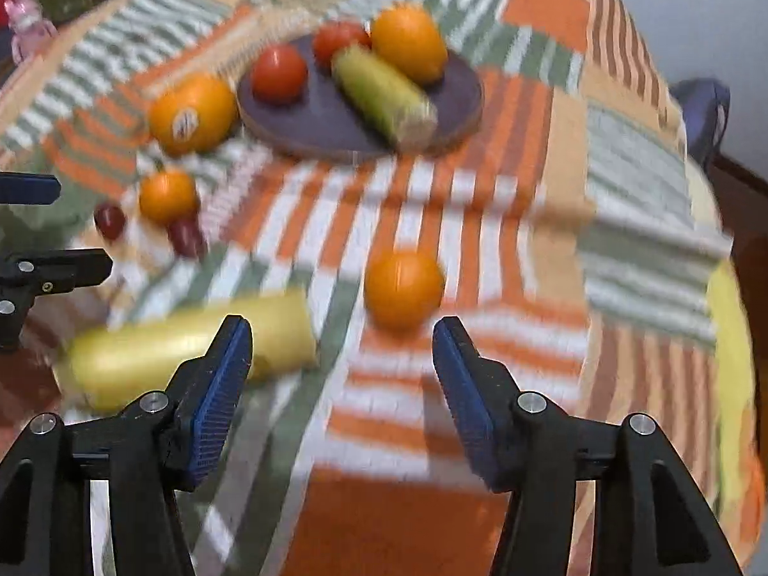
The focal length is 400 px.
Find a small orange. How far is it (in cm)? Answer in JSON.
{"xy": [406, 284], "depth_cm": 16.3}
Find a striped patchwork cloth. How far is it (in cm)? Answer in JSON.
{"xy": [342, 514], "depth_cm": 11.7}
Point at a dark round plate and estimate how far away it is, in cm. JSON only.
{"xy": [320, 124], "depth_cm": 27.6}
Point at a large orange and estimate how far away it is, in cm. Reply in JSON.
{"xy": [192, 116], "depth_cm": 23.5}
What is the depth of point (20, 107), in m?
0.308
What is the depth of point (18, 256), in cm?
12.4
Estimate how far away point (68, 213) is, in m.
0.224
